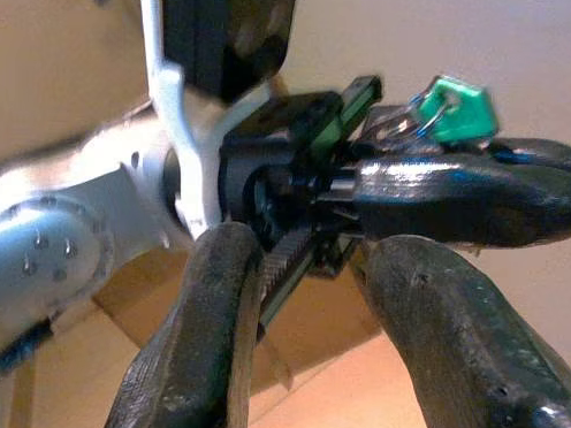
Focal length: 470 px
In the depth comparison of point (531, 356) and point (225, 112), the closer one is point (531, 356).
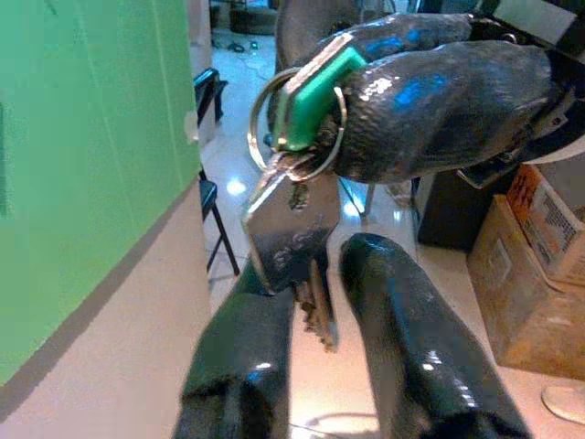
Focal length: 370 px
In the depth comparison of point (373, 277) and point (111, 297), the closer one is point (373, 277).
